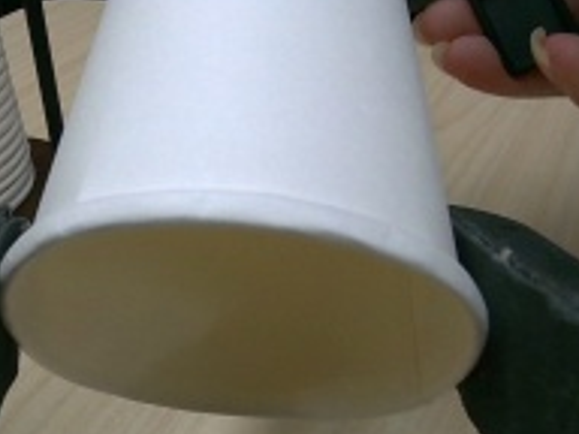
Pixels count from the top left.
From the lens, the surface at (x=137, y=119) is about 7.1 centimeters away.
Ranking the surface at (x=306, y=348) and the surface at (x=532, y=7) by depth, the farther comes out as the surface at (x=532, y=7).
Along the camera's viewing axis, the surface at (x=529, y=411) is 7.9 centimeters out.
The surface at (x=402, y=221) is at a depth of 7.3 centimeters.
